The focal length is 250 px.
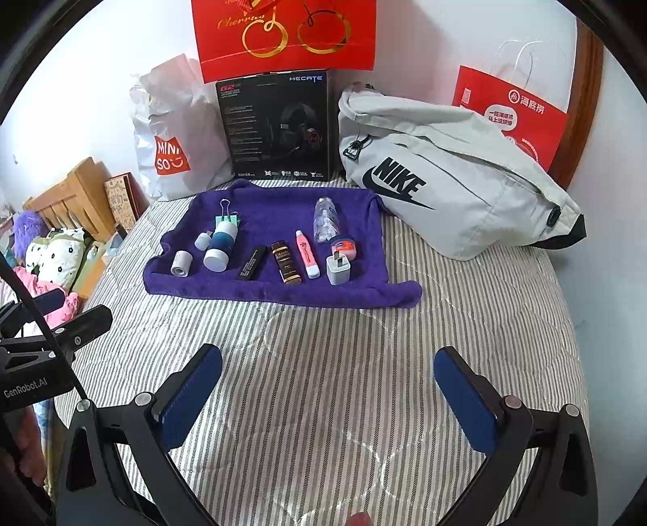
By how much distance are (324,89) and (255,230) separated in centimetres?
26.9

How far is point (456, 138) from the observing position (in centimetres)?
28.5

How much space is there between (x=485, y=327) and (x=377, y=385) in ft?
0.564

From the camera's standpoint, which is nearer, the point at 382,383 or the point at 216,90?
the point at 382,383

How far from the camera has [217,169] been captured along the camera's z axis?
1.523 feet

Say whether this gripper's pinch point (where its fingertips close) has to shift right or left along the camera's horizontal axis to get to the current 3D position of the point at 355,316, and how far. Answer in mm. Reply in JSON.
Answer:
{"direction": "right", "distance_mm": 31}

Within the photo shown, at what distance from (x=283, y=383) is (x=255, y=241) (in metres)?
0.224

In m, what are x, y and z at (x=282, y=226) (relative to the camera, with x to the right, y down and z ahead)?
(-0.076, -0.079, 0.397)

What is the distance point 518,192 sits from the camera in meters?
0.227

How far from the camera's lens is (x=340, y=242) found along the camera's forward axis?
1.137 ft

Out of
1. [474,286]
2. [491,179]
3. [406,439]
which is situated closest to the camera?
[406,439]

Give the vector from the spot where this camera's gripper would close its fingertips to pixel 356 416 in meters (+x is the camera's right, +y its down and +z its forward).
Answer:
(0.027, 0.110, 0.098)

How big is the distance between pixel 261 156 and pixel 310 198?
15.9 cm

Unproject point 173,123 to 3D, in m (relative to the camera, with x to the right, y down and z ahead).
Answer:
(-0.273, -0.266, 0.312)

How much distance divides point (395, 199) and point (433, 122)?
14.3 centimetres

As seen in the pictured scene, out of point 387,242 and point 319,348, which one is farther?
point 387,242

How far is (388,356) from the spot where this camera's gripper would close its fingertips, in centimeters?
16.7

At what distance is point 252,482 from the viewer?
0.180 m

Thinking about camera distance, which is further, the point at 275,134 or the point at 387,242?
the point at 275,134

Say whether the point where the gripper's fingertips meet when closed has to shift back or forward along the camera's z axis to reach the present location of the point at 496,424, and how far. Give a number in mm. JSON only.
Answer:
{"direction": "back", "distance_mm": 75}

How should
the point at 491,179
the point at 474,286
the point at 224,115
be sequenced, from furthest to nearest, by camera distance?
the point at 224,115 > the point at 474,286 > the point at 491,179

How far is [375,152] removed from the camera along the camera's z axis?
373 millimetres

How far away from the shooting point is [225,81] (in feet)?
1.048

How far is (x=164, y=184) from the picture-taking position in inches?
16.76

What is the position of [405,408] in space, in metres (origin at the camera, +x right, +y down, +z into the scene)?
(0.081, 0.143, 0.230)

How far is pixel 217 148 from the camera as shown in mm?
429

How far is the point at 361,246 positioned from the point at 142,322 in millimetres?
357
